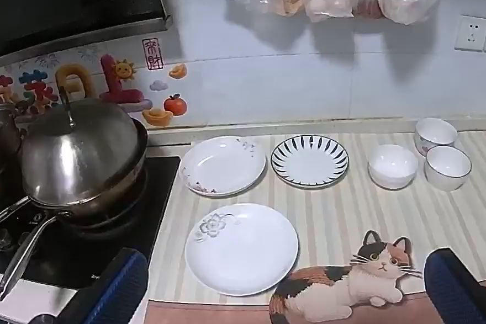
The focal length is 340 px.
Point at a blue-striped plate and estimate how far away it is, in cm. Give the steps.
Pixel: (308, 161)
Opposite edges: (270, 162), (348, 162)
Span in pixels = 348 - 270 = 78 px
Actual span ≈ 19.0 cm
Depth = focal length · actual span / span in pixels = 340 · 19.0 / 78 = 82.8 cm
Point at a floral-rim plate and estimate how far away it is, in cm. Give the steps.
Pixel: (223, 165)
Opposite edges: (181, 170), (265, 163)
Span in pixels = √((265 - 181)² + (170 - 163)²) = 84 px
Actual span ≈ 20.8 cm
Depth = focal length · actual span / span in pixels = 340 · 20.8 / 84 = 84.2 cm
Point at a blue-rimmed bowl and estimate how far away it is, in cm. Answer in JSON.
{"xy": [447, 166], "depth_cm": 75.2}
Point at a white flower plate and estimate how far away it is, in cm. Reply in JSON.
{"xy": [242, 241], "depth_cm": 65.2}
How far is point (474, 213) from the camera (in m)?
0.67
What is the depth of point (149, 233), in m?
0.67
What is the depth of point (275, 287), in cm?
56.9
